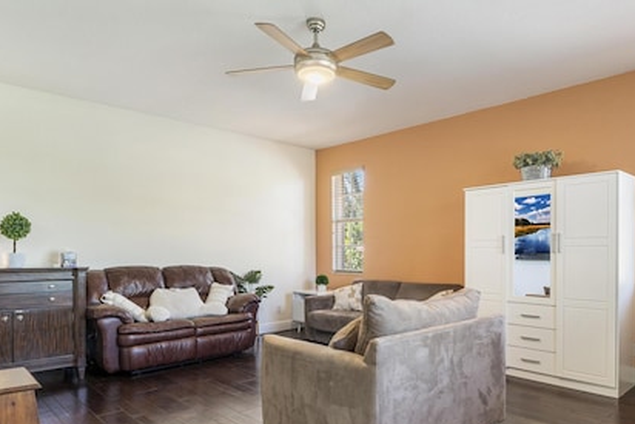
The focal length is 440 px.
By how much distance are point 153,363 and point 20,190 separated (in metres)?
2.28

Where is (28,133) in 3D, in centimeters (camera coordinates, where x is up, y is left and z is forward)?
(79, 299, 504)

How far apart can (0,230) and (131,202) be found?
1.33 meters

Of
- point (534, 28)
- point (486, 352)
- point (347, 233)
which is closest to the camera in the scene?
point (486, 352)

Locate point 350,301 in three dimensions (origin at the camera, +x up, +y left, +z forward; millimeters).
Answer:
(-1209, -458, 5820)

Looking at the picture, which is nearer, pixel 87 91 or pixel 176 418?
pixel 176 418

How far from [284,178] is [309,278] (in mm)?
1666

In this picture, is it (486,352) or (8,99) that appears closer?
(486,352)

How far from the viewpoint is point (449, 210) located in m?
5.52

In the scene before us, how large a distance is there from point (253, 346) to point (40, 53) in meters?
3.66

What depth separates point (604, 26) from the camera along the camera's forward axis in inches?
129

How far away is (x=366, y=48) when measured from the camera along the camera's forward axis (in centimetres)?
295

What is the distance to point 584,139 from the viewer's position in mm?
4316

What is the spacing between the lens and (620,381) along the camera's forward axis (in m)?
3.45

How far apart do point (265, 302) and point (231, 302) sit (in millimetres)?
1378

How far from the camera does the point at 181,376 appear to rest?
4.40 m

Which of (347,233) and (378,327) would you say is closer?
(378,327)

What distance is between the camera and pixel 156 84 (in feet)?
15.7

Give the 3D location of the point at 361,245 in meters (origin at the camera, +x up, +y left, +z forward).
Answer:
(-0.54, -0.69, 6.75)

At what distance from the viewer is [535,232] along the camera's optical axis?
411 cm

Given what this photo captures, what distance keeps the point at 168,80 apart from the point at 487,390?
4035 millimetres

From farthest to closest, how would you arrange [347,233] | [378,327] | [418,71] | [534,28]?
[347,233], [418,71], [534,28], [378,327]

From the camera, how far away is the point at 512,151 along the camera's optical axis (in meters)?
4.90
